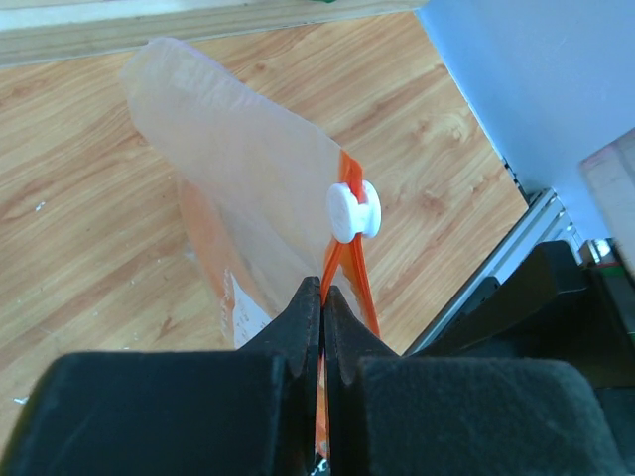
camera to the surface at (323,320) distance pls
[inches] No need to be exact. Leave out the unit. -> 4
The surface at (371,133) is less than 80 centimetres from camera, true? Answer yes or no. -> Yes
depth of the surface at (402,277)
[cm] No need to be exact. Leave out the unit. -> 48
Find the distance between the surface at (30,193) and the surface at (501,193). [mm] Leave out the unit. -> 578
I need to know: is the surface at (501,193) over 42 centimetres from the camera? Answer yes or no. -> Yes
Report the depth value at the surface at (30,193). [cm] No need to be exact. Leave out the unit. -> 32
